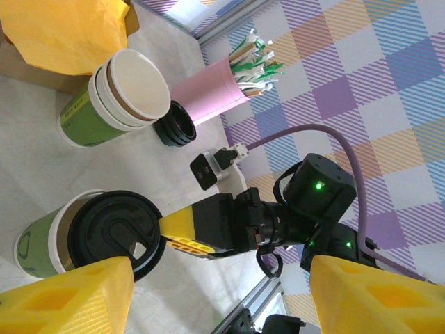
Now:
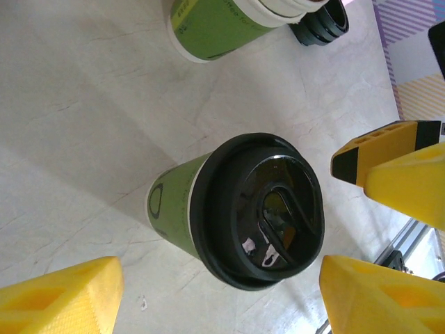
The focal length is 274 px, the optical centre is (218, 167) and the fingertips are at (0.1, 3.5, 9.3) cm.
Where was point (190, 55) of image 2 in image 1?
[72, 142]
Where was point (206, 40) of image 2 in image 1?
[81, 132]
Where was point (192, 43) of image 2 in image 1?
[73, 134]
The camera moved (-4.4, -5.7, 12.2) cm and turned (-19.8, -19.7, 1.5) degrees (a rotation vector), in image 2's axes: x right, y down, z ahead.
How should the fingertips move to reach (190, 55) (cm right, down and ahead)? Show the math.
In image 1: (72, 142)
Lens distortion: small, but the point shifts too little to triangulate reliably
Depth ≈ 26.1 cm
Right of the camera = (x − centre x) × depth / focal length = (190 − 218) × 26.1 / 274 = -2.7 cm
Down from the camera = (y − centre y) × depth / focal length = (55 − 167) × 26.1 / 274 = -10.7 cm
From the fingertips = (right, down, depth) − fingertips = (-2.7, -10.7, 26.1) − (0.1, 3.5, 9.3) = (-2.8, -14.2, 16.8) cm
Would closing now pinch that exact spot? no
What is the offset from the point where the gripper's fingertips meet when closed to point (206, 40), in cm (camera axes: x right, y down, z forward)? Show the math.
In image 1: (81, 132)
Lens distortion: small
Corrected for the turn = (81, 132) rotated by (19.8, 19.7, -1.5) degrees = (176, 39)
Disparity in x = 176 − 206 = -30 px
Pixels from centre = 176 − 218 = -42 px
Depth = (focal length × move right − pixels from centre × move ahead) / disparity = (274 × (-4.4) − (-42) × 12.2) / (-30) = (-1205.6 − (-512.4)) / (-30) = -693.2 / (-30) = 23.1 cm
Right of the camera ≈ -1.1 cm
Down from the camera ≈ -10.9 cm
From the fingertips = (right, down, depth) − fingertips = (-1.1, -10.9, 23.1) − (0.1, 3.5, 9.3) = (-1.2, -14.4, 13.8) cm
Would closing now pinch that exact spot? no
